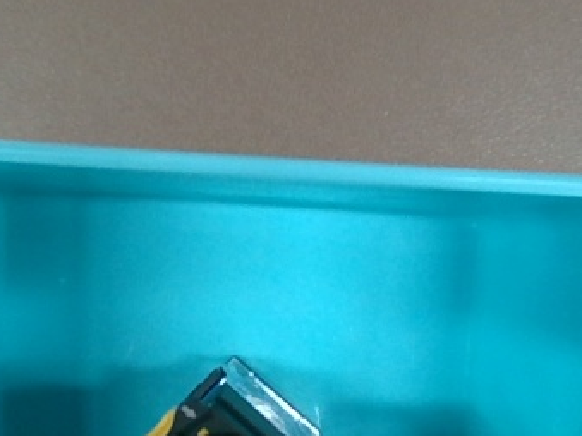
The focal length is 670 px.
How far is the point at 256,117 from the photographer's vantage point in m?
0.175

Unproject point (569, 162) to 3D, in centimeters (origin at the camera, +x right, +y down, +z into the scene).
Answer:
(7.2, -1.4, 17.6)

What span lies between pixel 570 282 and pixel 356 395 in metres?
0.071

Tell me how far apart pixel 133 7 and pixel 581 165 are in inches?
4.81

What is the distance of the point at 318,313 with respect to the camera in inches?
6.96

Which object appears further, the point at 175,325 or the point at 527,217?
the point at 175,325

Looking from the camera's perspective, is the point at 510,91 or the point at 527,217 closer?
the point at 527,217

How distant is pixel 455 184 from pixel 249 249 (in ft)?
0.261

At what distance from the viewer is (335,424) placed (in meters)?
0.178

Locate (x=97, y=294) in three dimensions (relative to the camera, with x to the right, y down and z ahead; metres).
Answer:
(-0.052, 0.021, 0.176)

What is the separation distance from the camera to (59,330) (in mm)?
176

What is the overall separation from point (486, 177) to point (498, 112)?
76 mm

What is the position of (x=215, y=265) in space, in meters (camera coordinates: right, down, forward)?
(-0.020, 0.013, 0.176)

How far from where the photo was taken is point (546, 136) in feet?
0.578

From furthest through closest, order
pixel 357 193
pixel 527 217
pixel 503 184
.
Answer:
pixel 357 193, pixel 527 217, pixel 503 184

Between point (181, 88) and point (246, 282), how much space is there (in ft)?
0.173

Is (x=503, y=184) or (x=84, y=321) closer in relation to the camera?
(x=503, y=184)

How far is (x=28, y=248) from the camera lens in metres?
0.174

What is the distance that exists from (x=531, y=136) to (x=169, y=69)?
0.095 meters

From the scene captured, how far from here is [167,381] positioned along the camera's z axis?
17.7 centimetres

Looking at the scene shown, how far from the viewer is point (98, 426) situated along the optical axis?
0.581ft

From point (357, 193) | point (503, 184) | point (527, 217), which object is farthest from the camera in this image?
point (357, 193)

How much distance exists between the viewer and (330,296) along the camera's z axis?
17.6 cm
